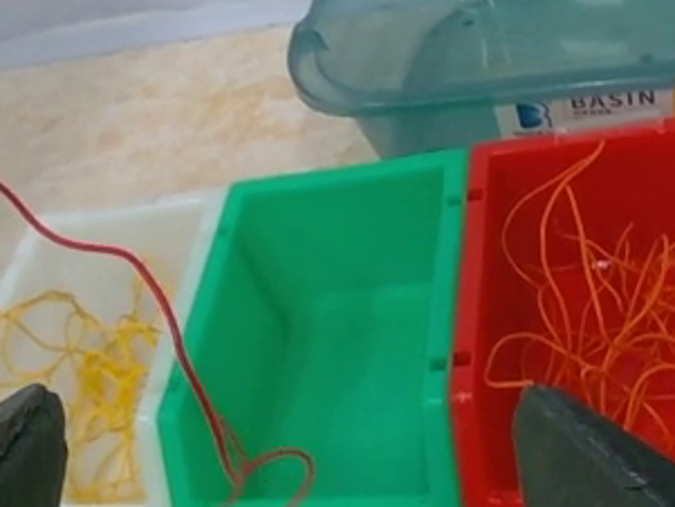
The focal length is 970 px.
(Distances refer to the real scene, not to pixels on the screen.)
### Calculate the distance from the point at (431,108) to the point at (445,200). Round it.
About 7 centimetres.

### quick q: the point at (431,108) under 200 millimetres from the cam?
No

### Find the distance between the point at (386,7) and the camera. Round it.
It's roughly 63 centimetres from the lens.

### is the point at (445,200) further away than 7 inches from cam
Yes

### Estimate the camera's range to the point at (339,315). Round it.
51 centimetres, roughly.

